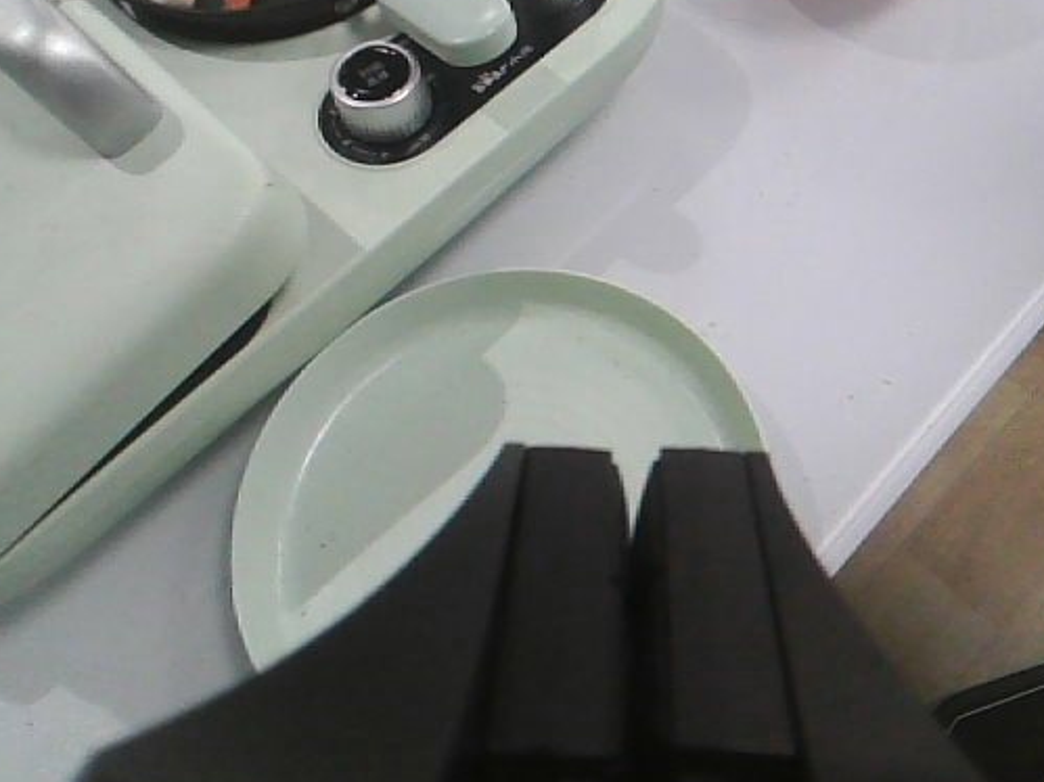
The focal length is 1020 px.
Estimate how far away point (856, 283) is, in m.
0.411
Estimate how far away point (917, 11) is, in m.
0.480
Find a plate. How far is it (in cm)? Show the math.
Location: (465, 366)
Endpoints: (234, 522), (691, 330)
Span in the image = √((691 − 234)² + (522 − 330)²) = 496 px
Physical span ≈ 17.3 cm
Distance = focal length × physical span / span in the image = 1020 × 17.3 / 496 = 35.6 cm
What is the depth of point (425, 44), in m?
0.355
